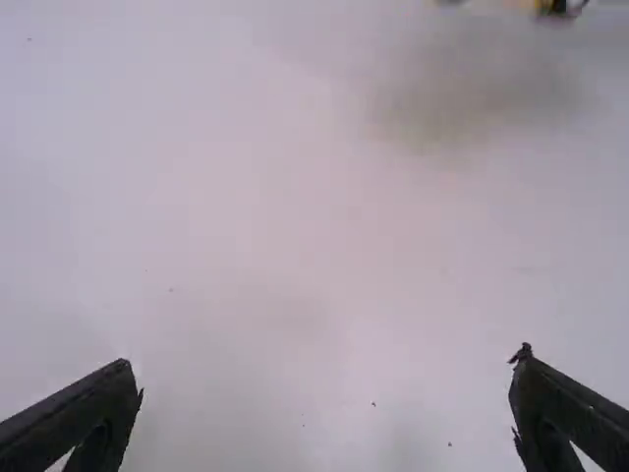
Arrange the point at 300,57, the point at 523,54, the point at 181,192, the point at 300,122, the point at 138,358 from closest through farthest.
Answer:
the point at 138,358 → the point at 181,192 → the point at 300,122 → the point at 300,57 → the point at 523,54

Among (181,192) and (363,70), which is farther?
(363,70)

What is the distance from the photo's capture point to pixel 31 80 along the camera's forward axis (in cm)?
19.8

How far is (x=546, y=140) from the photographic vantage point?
8.88 inches

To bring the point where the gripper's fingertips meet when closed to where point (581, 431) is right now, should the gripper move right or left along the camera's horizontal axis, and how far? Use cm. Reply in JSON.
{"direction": "right", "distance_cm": 4.7}

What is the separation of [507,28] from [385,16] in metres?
0.10

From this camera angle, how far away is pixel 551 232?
189 mm

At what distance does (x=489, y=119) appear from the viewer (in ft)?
0.75

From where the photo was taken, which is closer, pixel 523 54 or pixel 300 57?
pixel 300 57

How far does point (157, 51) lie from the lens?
0.22m

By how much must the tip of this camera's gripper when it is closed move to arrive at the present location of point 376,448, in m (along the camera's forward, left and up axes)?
(0.034, -0.018, -0.036)

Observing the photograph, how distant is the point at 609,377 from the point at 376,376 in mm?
96

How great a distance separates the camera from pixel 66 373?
12.9 cm

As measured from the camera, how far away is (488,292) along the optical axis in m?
0.17

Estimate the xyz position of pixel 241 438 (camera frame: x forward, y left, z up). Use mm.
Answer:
(125, 27, -65)

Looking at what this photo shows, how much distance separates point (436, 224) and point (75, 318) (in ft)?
0.51

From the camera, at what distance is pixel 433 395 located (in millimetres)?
140

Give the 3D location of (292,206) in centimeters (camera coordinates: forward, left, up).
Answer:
(17.7, 1.4, 1.5)

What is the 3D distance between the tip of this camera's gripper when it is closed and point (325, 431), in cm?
4.6

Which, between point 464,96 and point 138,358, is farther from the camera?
point 464,96

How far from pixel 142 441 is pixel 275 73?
7.69 inches

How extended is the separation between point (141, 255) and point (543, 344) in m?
0.17

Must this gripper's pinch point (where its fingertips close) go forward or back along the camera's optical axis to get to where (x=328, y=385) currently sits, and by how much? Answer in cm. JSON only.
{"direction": "forward", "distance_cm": 4.3}

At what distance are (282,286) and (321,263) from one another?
0.02m

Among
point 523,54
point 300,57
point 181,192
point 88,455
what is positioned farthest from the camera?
point 523,54

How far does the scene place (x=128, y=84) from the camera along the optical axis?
0.20 meters

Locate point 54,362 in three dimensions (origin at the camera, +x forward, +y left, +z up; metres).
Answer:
(0.130, 0.092, -0.042)
